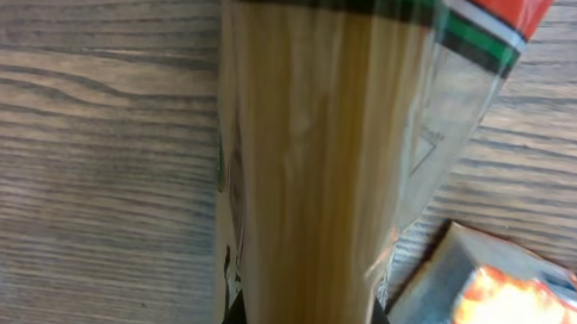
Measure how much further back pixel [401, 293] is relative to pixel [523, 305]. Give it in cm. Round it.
4 centimeters
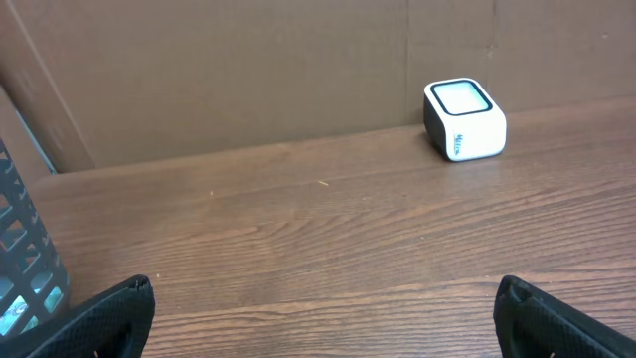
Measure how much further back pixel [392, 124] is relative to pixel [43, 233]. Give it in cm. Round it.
38 centimeters
